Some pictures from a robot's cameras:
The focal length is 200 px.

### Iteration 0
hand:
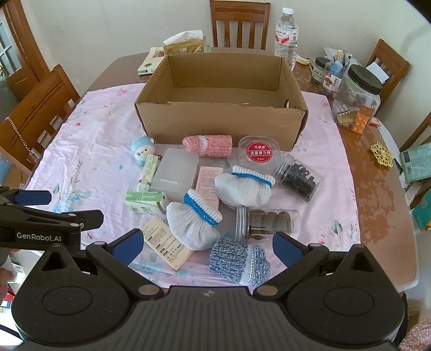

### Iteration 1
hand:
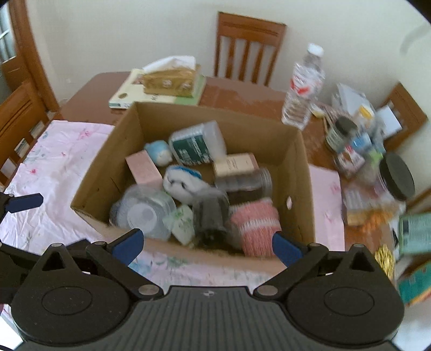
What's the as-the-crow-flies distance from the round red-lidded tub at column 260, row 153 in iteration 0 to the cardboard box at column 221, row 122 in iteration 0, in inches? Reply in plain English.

Approximately 3.3 inches.

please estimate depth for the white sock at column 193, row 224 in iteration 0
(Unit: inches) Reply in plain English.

Approximately 10.4 inches.

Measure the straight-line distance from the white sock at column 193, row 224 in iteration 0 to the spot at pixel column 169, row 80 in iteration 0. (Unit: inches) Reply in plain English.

My estimate is 15.2 inches.

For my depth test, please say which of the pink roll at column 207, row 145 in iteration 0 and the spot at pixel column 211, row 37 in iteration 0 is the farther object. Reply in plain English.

The farther one is the spot at pixel column 211, row 37 in iteration 0.

